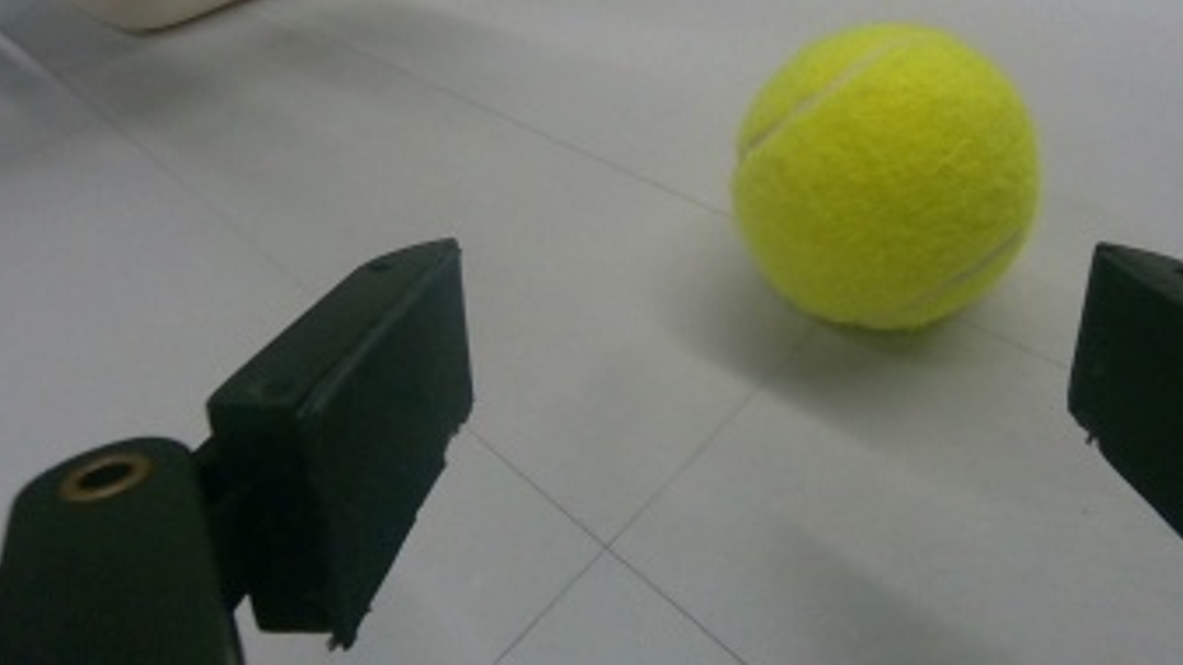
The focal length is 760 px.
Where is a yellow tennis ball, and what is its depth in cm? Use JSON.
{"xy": [887, 162], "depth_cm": 14.2}
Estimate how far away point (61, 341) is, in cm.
21.2
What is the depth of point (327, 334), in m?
0.074
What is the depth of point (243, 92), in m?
0.317
